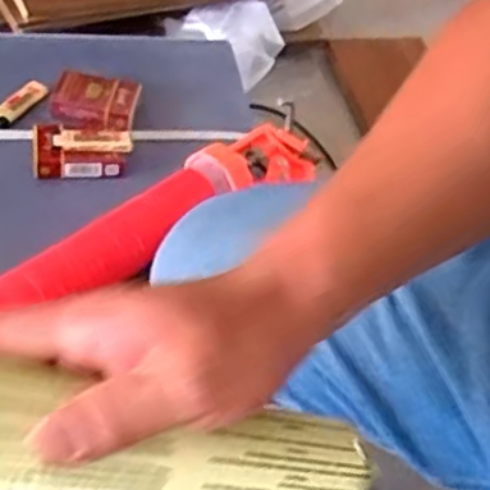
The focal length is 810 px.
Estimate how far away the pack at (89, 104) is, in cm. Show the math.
Edge pixels: (50, 95), (136, 110)
Actual size ~ 9.3 cm
Size in the image = sqrt((136 - 50)**2 + (110 - 95)**2) = 87 px
Distance from the camera = focal length * actual size / size in the image = 810 * 9.3 / 87 = 86.6 cm
